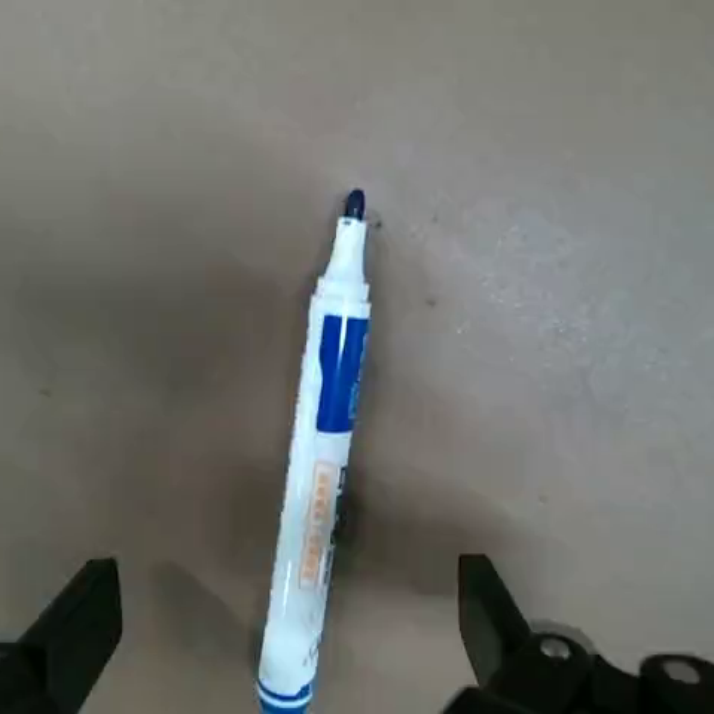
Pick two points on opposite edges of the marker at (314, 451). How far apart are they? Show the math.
Real span ≈ 1.5 cm
Edges: (290, 448), (349, 457)
Apparent span = √((349 − 290)² + (457 − 448)²) = 60 px
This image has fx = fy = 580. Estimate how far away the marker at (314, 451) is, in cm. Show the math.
Depth = focal length × real span ÷ apparent span = 580 × 1.5 ÷ 60 = 14.5 cm
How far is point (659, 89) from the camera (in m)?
0.14
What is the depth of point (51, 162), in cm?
14.7
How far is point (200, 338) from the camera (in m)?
0.15
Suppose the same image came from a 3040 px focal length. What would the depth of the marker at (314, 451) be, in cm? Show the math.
Depth = focal length × real span ÷ apparent span = 3040 × 1.5 ÷ 60 = 76.0 cm
